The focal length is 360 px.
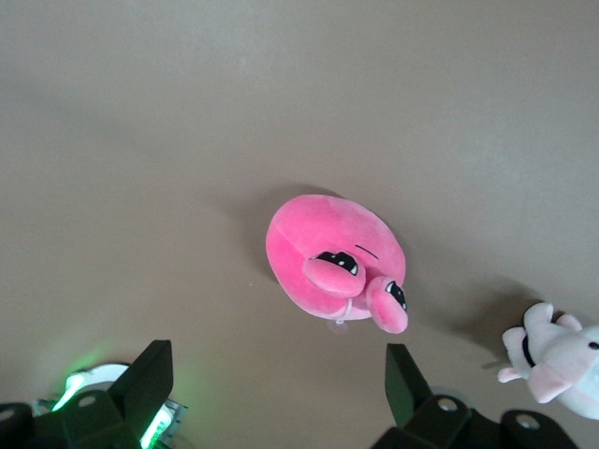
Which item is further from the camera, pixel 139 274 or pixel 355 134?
pixel 139 274

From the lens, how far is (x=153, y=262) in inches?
22.29

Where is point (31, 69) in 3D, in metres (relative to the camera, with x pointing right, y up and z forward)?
(-0.365, 0.214, 0.485)

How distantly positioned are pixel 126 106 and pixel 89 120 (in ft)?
0.194

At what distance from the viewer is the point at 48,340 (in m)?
0.617

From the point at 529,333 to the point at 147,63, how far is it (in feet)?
2.226

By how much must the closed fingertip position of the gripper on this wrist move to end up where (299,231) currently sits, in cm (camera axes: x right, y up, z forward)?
(0.8, 5.9, 27.0)

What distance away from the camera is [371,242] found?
1.401 ft

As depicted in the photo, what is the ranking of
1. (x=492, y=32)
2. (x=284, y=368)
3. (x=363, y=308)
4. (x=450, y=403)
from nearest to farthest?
1. (x=450, y=403)
2. (x=363, y=308)
3. (x=492, y=32)
4. (x=284, y=368)

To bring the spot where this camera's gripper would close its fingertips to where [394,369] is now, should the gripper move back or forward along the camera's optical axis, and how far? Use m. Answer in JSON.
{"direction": "back", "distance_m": 0.030}

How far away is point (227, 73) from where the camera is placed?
0.479m

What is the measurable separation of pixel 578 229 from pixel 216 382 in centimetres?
62.6

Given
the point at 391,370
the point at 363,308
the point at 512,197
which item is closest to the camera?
the point at 391,370

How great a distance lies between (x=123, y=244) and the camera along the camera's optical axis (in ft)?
1.832

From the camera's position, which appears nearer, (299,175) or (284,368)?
(299,175)

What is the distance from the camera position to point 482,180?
0.512 meters

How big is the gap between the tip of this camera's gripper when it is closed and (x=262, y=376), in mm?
502

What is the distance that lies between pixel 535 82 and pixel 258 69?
36.4 cm

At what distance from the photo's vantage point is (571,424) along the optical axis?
0.622 m

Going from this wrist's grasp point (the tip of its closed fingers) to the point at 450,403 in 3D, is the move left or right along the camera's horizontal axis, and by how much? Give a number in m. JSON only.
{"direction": "right", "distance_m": 0.053}

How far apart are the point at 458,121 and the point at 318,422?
55.2 cm

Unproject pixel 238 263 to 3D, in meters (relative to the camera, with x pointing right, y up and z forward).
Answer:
(-0.099, -0.054, 0.562)

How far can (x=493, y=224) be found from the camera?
0.530m

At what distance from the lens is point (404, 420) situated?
0.396ft

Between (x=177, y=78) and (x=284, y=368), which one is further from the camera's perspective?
(x=284, y=368)

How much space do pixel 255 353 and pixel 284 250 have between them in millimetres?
252

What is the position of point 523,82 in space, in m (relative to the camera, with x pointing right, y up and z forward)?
(0.290, 0.191, 0.471)
